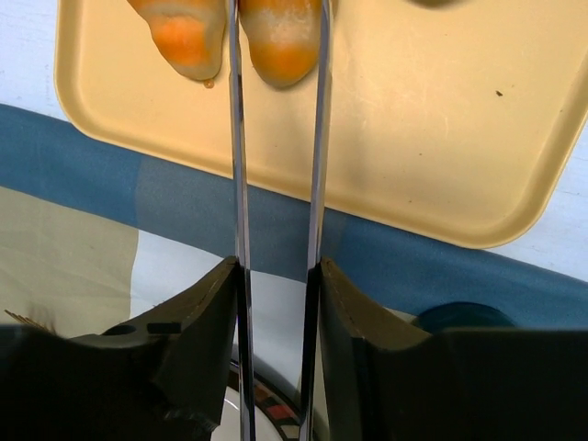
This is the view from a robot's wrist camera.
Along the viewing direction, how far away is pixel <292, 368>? Estimated at 255 millimetres.
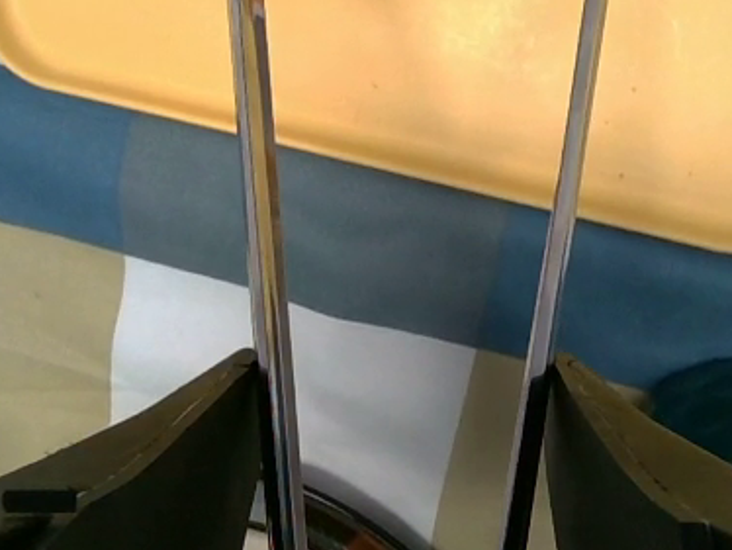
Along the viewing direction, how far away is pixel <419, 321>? Estimated at 276 millimetres.
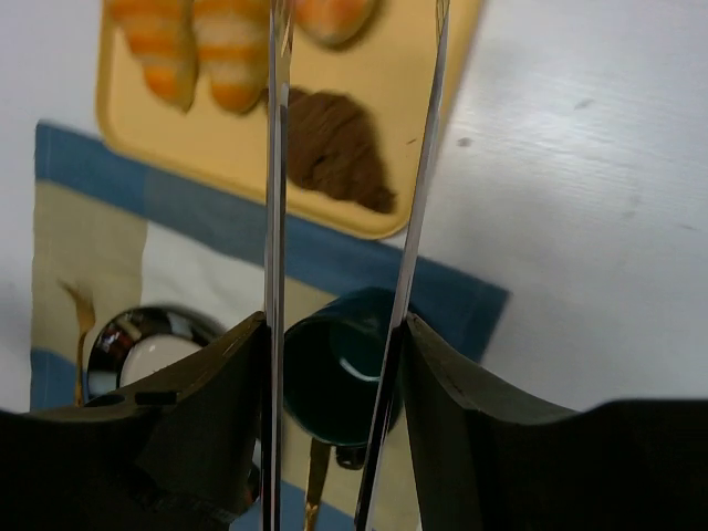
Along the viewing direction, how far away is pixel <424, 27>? Estimated at 285 millimetres.
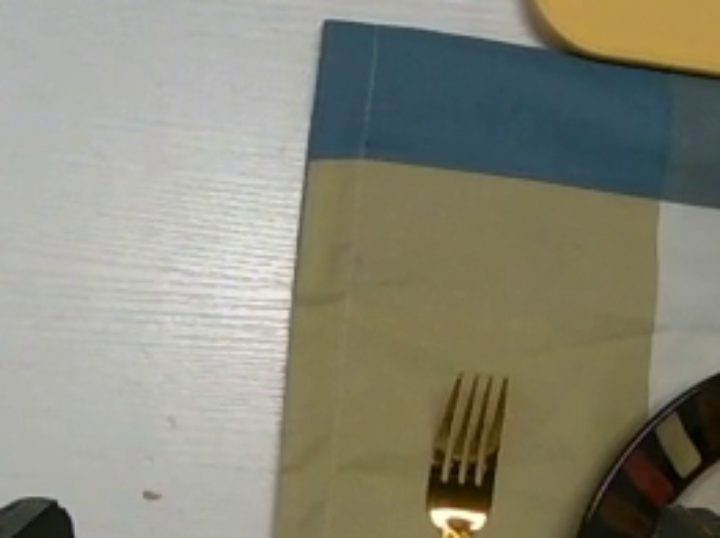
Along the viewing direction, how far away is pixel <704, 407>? Estimated at 424 millimetres.
